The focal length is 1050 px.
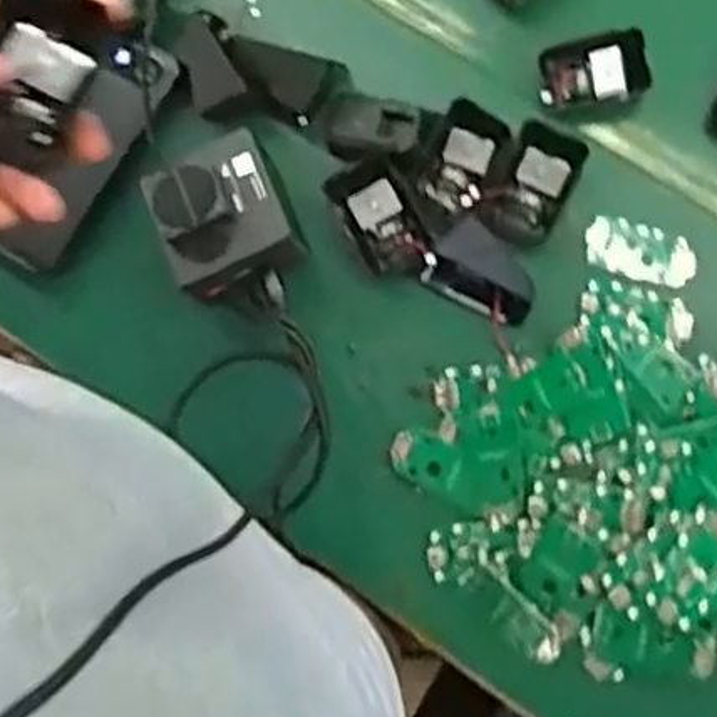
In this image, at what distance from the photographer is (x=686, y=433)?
0.600 meters

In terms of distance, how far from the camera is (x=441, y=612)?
63.6 cm

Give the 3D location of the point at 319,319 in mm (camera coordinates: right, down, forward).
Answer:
(-22, -26, 640)

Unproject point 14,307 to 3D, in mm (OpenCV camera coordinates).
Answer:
(-217, -37, 701)

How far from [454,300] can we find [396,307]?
0.123ft

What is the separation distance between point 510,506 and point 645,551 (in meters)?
0.080

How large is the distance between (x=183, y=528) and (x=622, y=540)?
0.258 meters

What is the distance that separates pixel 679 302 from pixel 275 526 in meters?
0.261

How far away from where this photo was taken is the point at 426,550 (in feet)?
2.086

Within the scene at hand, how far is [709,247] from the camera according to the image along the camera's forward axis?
611mm

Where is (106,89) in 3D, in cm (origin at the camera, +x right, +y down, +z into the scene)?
(-15.7, -16.9, 65.5)

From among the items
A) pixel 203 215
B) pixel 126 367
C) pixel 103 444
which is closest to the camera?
pixel 103 444

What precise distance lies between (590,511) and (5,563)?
0.344m

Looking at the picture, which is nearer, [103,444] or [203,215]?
[103,444]

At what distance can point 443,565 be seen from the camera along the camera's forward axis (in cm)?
63.3

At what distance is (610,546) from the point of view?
60.7 cm

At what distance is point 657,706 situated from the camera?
0.616 metres

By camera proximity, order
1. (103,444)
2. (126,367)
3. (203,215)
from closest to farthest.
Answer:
(103,444) → (203,215) → (126,367)

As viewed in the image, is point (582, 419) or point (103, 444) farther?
point (582, 419)

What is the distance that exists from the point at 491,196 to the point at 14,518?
322 millimetres

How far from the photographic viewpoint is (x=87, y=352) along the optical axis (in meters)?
0.683

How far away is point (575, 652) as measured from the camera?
62.5cm
